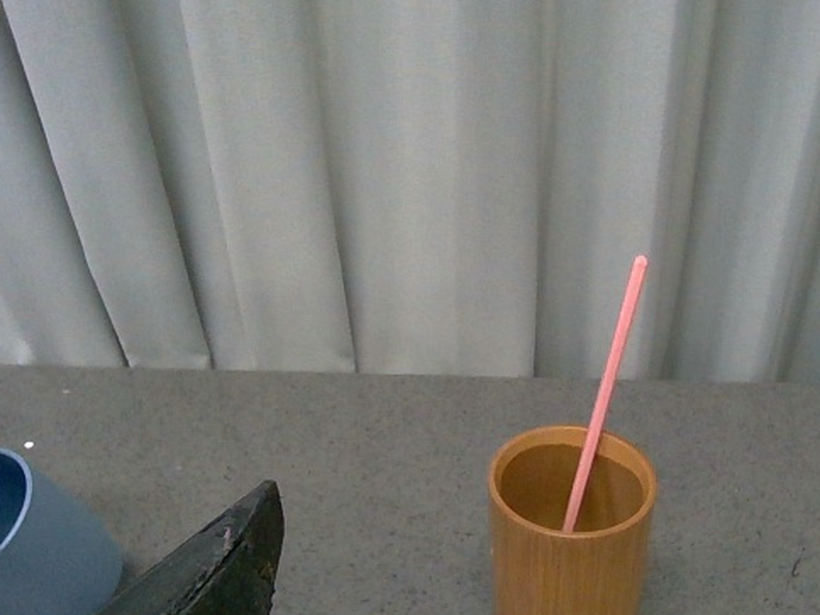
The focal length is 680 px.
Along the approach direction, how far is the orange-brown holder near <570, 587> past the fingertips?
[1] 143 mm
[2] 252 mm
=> 1
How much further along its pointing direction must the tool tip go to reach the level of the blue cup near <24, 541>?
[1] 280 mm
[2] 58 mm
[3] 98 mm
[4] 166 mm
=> 4
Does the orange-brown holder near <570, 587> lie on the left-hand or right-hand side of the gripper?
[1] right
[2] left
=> 1
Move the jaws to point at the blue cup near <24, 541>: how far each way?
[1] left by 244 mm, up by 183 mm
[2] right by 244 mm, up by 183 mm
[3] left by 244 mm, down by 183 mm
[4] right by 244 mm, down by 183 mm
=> 3
